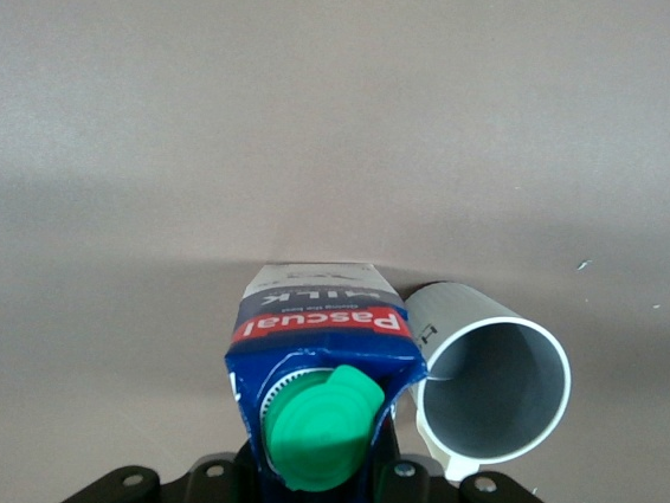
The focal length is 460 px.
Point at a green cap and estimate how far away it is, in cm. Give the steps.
Pixel: (323, 429)
Endpoints: (297, 489), (336, 368)
Apparent size = sqrt((336 - 297)^2 + (489 - 368)^2) = 127 px
True size ≈ 3.3 cm
Distance = focal length * true size / apparent size = 460 * 3.3 / 127 = 12.0 cm
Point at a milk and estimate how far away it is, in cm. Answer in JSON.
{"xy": [316, 346], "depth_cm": 13.0}
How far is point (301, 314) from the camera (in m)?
0.15
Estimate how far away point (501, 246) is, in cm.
31.5
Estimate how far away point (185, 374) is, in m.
0.31
